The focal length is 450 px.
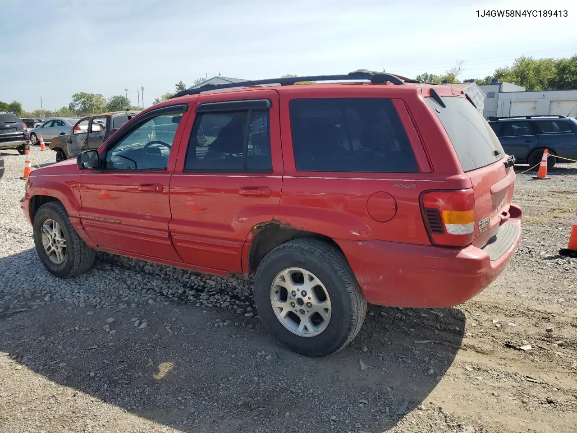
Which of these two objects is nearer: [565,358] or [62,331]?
[565,358]

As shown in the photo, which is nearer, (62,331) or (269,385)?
(269,385)

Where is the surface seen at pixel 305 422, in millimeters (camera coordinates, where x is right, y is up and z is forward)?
(107, -1265, 2783)

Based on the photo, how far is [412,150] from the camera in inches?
117

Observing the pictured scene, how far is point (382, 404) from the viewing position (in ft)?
9.63

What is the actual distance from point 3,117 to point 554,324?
20952 millimetres

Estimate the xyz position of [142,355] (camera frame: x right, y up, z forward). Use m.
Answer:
(-1.15, -1.09, 3.56)

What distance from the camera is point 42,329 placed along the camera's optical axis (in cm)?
403

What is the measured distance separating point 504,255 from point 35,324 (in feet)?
13.2

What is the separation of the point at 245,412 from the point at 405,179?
5.94ft

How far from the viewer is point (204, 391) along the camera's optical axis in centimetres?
310

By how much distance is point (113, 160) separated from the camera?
14.8 feet

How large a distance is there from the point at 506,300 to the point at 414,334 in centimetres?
122

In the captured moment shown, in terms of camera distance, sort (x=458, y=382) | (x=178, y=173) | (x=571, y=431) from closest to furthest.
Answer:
(x=571, y=431) < (x=458, y=382) < (x=178, y=173)

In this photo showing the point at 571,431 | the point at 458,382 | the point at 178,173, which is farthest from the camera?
the point at 178,173

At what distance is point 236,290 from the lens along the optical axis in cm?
473

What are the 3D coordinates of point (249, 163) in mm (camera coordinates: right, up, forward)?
(-309, 420, 3586)

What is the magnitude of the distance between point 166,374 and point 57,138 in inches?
580

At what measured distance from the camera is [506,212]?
382cm

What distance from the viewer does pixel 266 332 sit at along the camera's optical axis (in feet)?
12.7

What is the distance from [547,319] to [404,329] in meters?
1.29

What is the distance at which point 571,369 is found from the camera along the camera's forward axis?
324 centimetres
